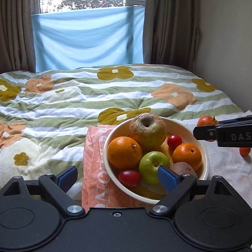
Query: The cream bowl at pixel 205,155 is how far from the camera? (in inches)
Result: 9.7 inches
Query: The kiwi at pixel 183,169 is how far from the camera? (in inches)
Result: 7.8 inches
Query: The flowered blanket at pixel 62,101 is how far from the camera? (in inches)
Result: 30.5 inches
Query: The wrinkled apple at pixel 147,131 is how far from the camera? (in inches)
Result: 9.8 inches
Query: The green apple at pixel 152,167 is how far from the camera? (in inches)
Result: 8.2 inches
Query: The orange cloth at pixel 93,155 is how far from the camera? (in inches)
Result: 10.6 inches
